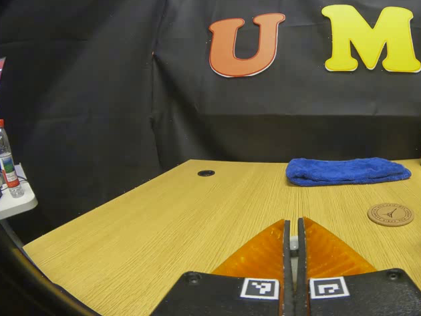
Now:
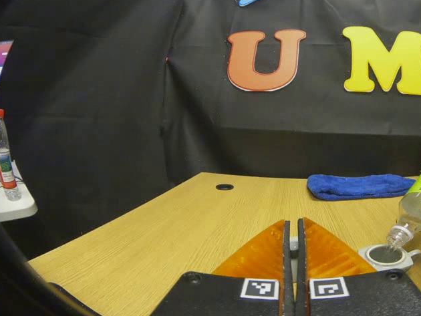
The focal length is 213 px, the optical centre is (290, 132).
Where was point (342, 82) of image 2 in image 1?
[323, 62]
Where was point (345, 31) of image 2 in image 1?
[325, 10]
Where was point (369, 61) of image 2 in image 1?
[351, 39]
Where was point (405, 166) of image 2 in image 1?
[397, 149]
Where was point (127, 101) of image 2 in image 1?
[117, 97]
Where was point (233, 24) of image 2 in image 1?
[214, 13]
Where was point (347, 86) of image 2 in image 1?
[328, 66]
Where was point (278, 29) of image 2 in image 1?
[257, 14]
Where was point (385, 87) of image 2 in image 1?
[370, 65]
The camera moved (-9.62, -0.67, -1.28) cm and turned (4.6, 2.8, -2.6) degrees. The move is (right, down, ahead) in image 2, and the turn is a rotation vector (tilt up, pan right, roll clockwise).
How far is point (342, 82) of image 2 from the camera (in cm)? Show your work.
In image 1: (323, 62)
Lens distortion: too large to triangulate
Depth ≈ 72.4 cm
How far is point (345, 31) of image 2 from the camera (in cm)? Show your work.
In image 1: (325, 10)
Lens distortion: too large to triangulate
Depth ≈ 72.3 cm
